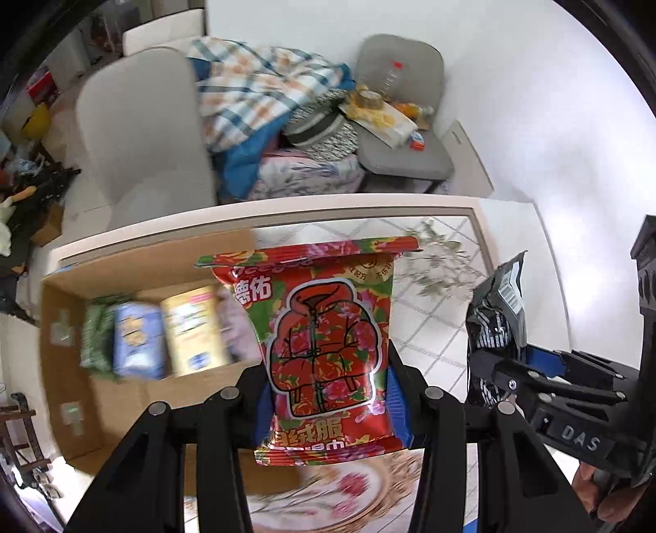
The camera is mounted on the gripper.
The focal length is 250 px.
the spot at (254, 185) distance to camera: 0.816 m.
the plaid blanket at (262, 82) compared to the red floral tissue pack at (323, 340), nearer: The red floral tissue pack.
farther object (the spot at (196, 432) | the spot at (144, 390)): The spot at (144, 390).
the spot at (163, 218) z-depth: 0.311 m.
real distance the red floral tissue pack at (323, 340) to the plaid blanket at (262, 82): 0.850 m.
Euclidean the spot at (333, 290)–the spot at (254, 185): 0.840 m.
